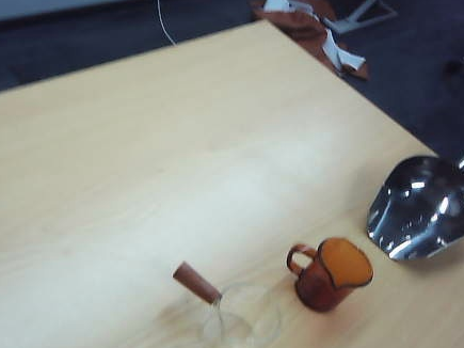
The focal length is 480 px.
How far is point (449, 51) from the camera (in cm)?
302.5
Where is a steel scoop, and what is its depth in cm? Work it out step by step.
Position in the image: (425, 206)
Edge pixels: (424, 155), (454, 243)
Span in pixels = √((454 − 424)² + (243 − 155)²) = 93 px
Real span ≈ 12.9 cm
Distance from the camera = focal length × real span / span in pixels = 480 × 12.9 / 93 = 66.6 cm
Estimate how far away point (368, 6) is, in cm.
288.0
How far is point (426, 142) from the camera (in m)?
2.30
